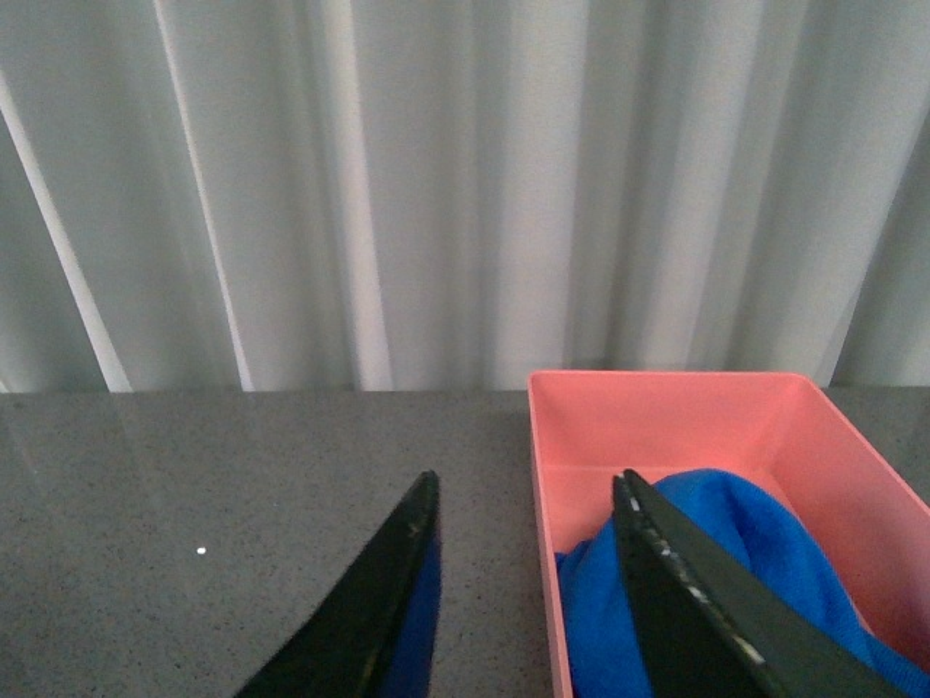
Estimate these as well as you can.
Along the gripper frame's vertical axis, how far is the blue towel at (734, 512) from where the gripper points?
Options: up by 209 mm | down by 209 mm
down by 209 mm
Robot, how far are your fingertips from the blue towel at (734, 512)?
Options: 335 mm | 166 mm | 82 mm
335 mm
